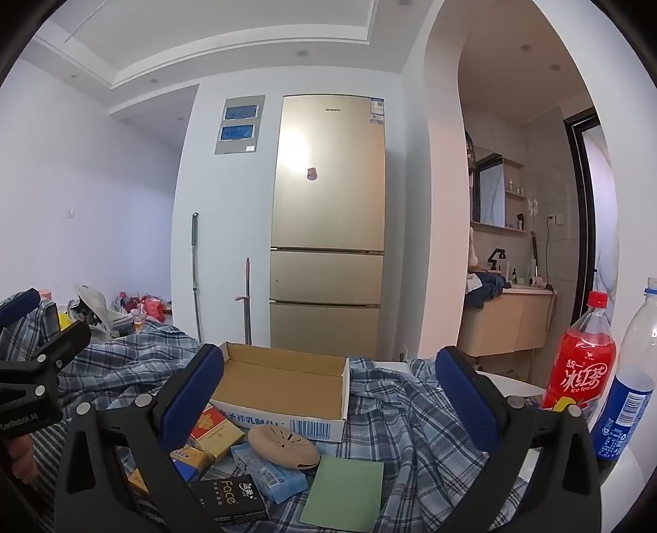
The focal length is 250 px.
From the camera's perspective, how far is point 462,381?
0.077 metres

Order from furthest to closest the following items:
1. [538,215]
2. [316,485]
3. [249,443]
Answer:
[538,215], [249,443], [316,485]

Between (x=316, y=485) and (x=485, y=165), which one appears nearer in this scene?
(x=316, y=485)

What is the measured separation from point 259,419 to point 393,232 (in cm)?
155.2

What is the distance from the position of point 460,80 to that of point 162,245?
12.755 ft

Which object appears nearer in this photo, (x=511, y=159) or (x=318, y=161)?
(x=318, y=161)

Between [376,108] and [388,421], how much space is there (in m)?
1.309

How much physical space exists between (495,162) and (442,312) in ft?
4.442

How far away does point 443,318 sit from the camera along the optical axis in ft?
4.073

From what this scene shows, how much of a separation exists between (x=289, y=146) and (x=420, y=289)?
39.58 inches

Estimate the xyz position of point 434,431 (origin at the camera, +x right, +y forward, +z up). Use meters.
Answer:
(0.129, 0.242, -0.190)

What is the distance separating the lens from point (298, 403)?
1.135 ft

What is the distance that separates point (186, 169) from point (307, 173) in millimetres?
1156

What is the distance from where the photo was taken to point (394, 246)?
1662mm

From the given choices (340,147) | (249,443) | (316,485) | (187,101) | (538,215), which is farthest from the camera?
(187,101)

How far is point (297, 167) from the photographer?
110.3 centimetres

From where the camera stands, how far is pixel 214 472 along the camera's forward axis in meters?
0.186

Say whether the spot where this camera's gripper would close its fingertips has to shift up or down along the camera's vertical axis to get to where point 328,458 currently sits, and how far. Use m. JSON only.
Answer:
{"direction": "down", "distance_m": 0.166}

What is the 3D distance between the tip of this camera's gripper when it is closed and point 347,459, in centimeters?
19.3

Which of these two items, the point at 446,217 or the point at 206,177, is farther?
the point at 206,177

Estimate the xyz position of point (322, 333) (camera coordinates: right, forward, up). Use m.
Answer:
(-0.024, 1.171, -0.280)

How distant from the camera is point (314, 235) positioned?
3.714ft

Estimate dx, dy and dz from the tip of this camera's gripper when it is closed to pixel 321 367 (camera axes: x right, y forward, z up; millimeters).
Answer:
(-12, 313, -136)

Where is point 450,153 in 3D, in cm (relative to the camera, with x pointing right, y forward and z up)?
(67.5, 115.4, 66.2)

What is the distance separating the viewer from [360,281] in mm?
1148

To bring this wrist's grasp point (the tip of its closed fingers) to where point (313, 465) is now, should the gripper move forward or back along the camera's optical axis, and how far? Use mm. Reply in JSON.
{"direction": "forward", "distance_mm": 74}

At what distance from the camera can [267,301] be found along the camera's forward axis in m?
1.683
